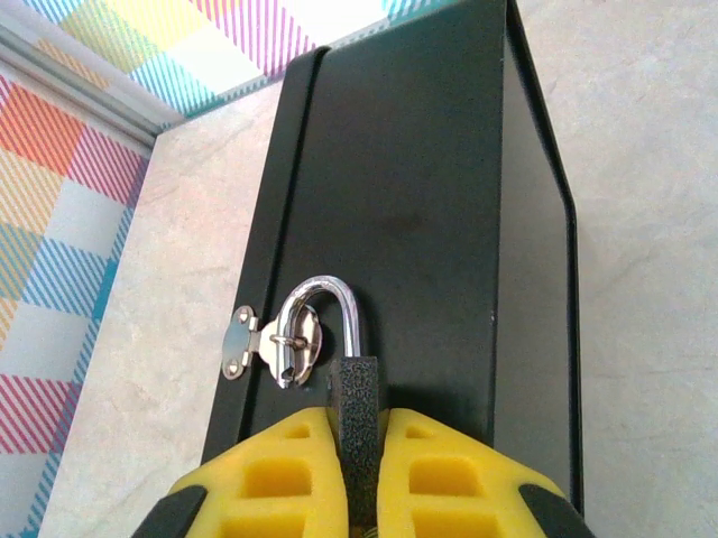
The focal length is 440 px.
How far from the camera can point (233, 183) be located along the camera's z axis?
19.29 inches

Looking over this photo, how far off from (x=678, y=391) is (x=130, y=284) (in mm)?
549

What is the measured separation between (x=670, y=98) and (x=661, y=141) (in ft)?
0.097

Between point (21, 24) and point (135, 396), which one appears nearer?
point (135, 396)

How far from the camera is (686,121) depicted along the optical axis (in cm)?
25.3

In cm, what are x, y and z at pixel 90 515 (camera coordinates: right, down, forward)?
(-26.6, 24.7, 44.1)

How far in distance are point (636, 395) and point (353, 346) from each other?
19.3cm

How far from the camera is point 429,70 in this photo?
13.6cm

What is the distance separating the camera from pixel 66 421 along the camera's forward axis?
56.7 cm

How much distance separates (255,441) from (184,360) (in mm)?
395

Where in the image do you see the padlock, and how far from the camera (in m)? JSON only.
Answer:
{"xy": [359, 387], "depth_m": 0.080}

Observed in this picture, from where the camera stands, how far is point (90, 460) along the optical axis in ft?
1.546

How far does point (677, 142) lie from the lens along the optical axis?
0.252 metres

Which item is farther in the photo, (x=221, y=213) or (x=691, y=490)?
(x=221, y=213)

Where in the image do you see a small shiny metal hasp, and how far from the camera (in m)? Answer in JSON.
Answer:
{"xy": [278, 339], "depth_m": 0.122}

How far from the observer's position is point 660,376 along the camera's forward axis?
0.726 feet

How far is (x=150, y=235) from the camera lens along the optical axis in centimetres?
55.6

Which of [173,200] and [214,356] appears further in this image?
[173,200]

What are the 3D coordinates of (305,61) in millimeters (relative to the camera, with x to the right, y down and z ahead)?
(-18, -80, 168)
